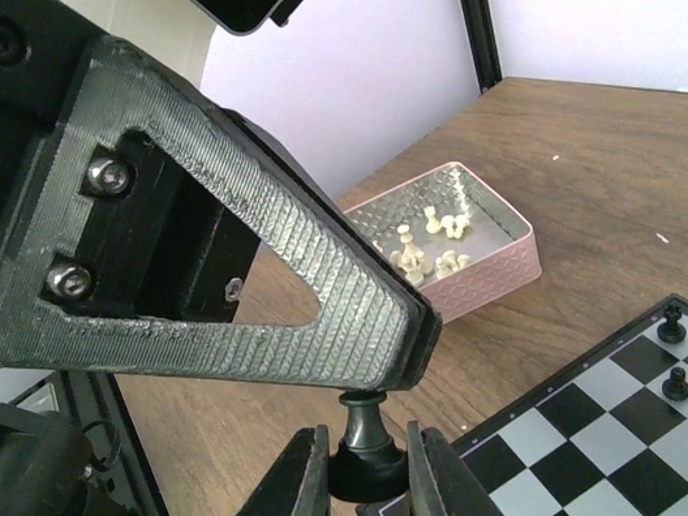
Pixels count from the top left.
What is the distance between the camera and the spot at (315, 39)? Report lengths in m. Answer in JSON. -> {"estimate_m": 0.682}
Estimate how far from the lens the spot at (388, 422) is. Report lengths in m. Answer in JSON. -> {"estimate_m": 0.399}
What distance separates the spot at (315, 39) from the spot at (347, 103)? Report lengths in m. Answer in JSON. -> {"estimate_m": 0.098}
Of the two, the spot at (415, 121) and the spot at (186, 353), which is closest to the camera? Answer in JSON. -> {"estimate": "spot at (186, 353)"}
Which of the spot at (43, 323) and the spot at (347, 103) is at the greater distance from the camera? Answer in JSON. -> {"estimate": "spot at (347, 103)"}
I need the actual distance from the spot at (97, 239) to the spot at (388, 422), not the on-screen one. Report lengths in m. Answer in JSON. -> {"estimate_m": 0.341}
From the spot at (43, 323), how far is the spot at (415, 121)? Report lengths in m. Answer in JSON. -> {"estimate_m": 0.780}
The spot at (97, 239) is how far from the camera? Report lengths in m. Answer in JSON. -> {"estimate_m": 0.097}
